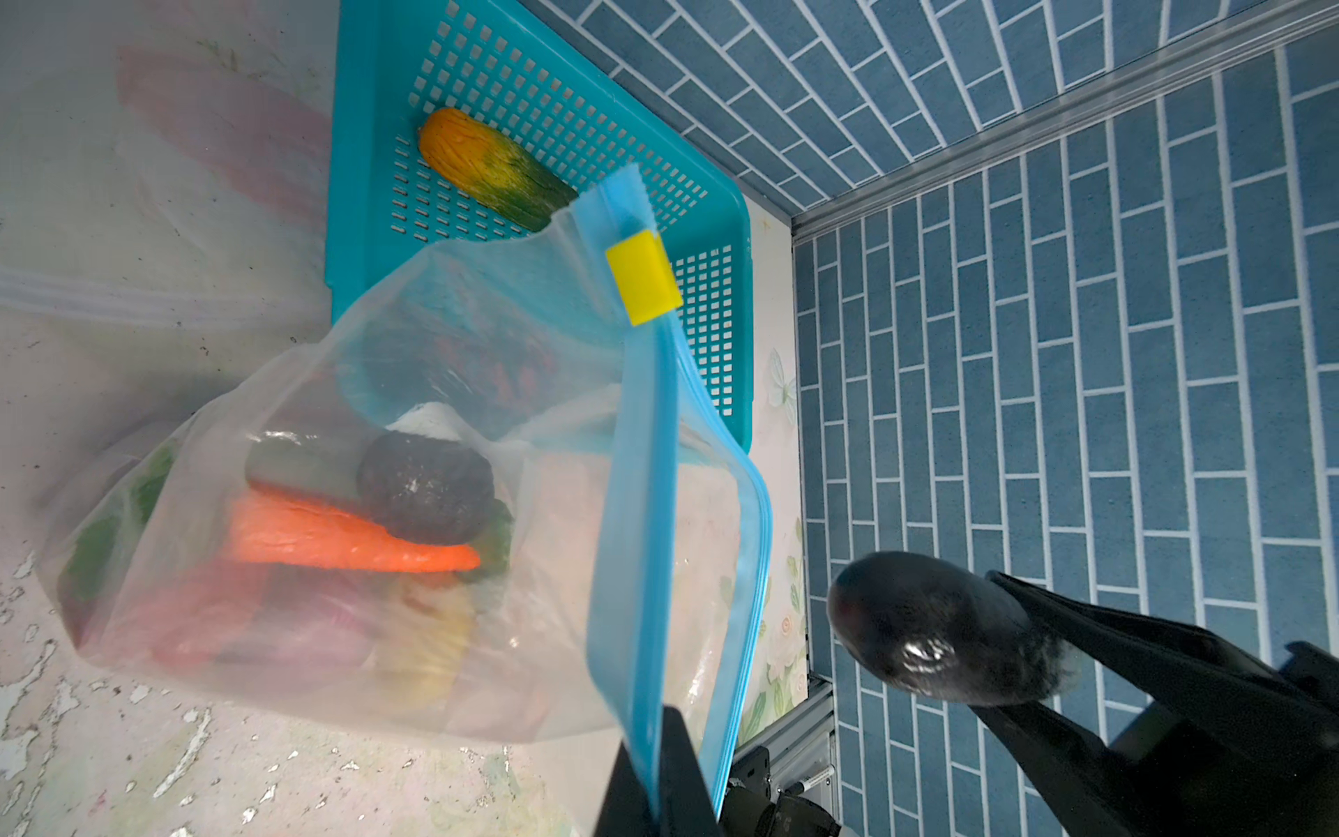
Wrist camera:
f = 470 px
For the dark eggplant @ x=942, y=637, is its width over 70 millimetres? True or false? false
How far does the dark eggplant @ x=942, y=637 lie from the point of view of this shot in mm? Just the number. 131
